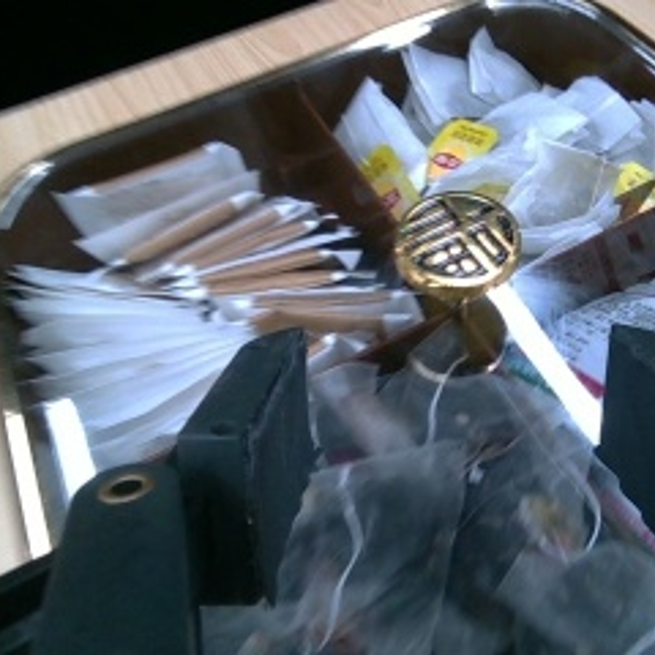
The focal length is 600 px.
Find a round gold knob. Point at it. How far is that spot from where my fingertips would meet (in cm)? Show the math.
Where the fingertips would meet: at (452, 362), depth ≈ 11.2 cm
Round gold knob: at (457, 244), depth ≈ 15.6 cm
Ahead = object depth - fingertip depth = 15.6 - 11.2 = 4.4 cm
Right of the fingertips ≈ 0.5 cm
Down from the fingertips ≈ -2.8 cm
Distance = √(ahead² + right² + down²) = √(4.4² + 0.5² + (-2.8)²) = 5.2 cm
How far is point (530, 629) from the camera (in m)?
0.133
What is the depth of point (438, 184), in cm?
20.3
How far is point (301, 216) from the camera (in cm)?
22.4
